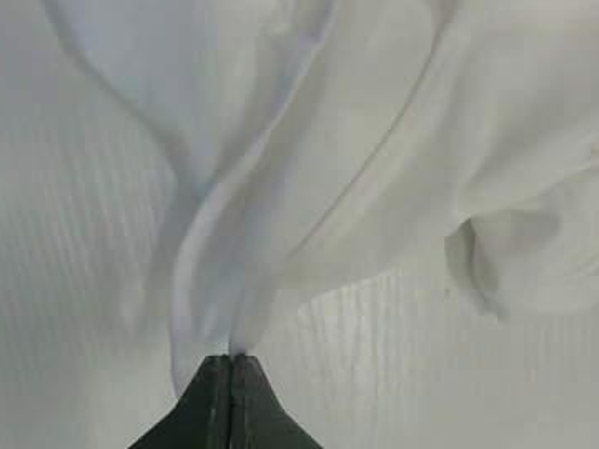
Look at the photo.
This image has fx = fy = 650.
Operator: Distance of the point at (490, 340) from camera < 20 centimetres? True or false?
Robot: False.
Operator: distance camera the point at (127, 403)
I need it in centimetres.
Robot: 19.7 centimetres.
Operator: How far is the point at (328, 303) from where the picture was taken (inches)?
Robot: 8.5 inches.
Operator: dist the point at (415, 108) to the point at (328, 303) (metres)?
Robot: 0.066 metres.
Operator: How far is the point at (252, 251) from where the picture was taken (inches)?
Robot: 7.8 inches.
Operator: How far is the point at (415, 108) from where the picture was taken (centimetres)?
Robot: 19.9 centimetres.
